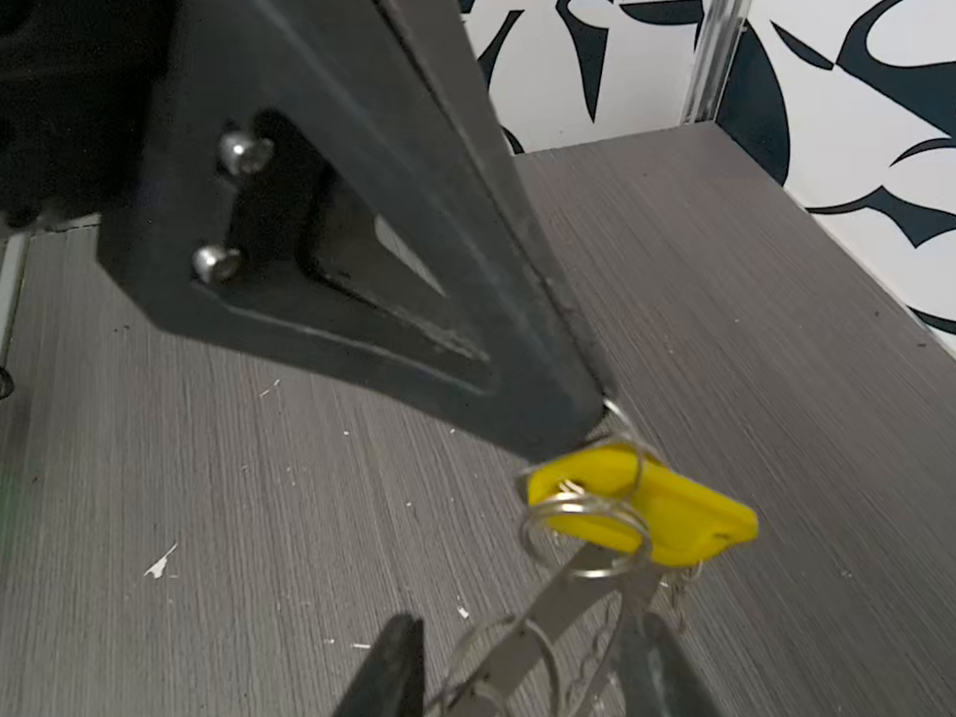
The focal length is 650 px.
> the key @ column 656, row 508 less than 0.7 inches from the end effector fingertips
(Y/N)
N
